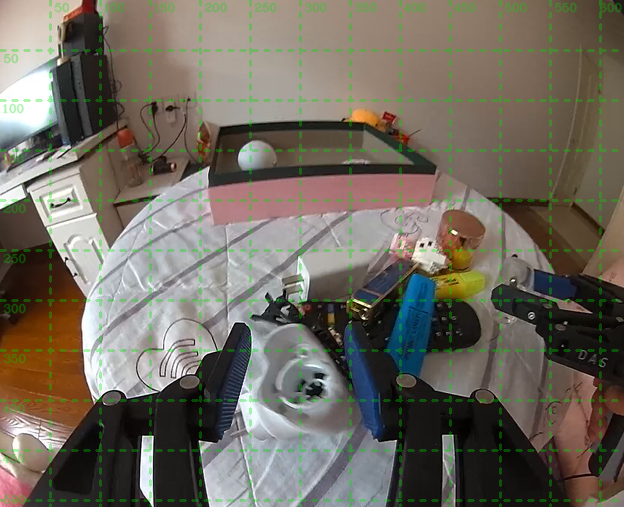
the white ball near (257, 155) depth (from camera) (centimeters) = 28.9
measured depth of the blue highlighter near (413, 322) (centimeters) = 16.2
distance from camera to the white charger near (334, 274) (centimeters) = 18.9
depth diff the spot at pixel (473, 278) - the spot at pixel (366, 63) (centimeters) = -91.9
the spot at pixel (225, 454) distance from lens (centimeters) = 11.2
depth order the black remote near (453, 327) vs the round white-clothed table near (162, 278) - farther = round white-clothed table
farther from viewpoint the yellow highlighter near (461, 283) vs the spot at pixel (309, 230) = spot at pixel (309, 230)
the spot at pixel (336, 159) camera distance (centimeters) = 44.0
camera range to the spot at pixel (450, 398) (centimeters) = 6.7
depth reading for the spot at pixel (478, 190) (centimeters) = 185.6
